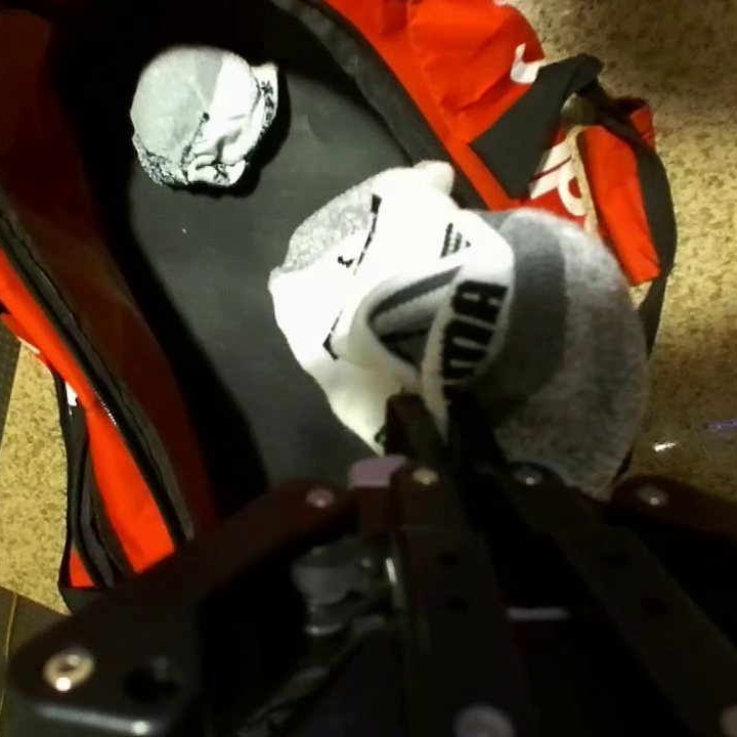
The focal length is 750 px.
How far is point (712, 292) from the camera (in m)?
0.47
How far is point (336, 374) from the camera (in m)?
0.19
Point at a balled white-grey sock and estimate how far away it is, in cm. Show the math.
Position in the image: (204, 117)
Edges: (186, 186), (217, 47)
Size in the image = √((217 - 186)² + (186 - 47)²) = 142 px
Physical size ≈ 8.3 cm
Distance from the camera = focal length · physical size / size in the image = 750 · 8.3 / 142 = 43.8 cm
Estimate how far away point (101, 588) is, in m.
0.44
